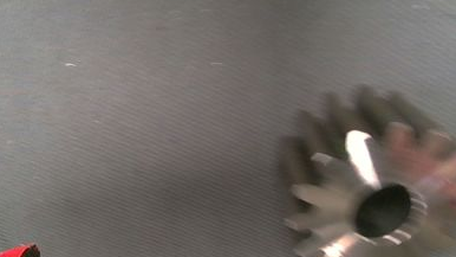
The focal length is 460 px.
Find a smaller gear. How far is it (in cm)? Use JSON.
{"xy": [380, 186], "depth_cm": 10.4}
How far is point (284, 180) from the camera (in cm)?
13.1
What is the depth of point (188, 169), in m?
0.13
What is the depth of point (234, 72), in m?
0.12
